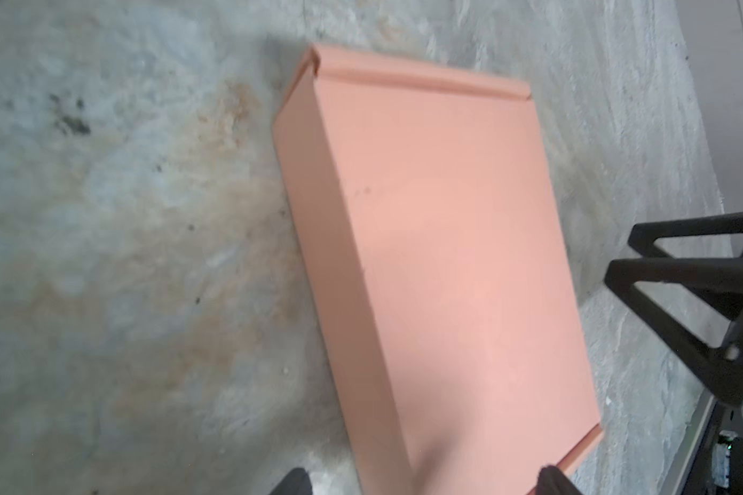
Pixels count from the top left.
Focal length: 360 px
**For this frame, decide whether the end effector is aligned with the box located at <410, 149> to within 1.7 inches. True or false?**
false

**remaining fingertip advance to the box located at <410, 149>?**
2 inches

